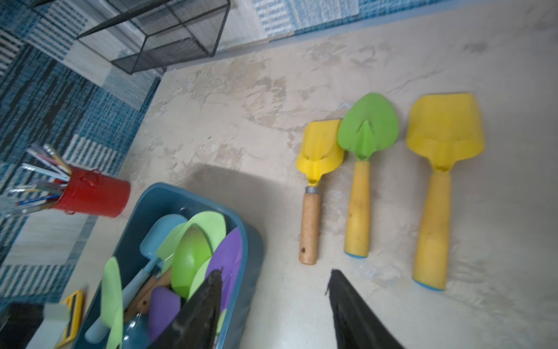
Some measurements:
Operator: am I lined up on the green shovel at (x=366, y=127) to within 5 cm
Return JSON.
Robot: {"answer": false}
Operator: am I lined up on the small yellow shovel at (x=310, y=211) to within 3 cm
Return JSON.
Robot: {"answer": false}
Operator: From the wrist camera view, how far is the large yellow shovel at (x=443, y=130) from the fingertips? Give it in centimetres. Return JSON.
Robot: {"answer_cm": 22.8}
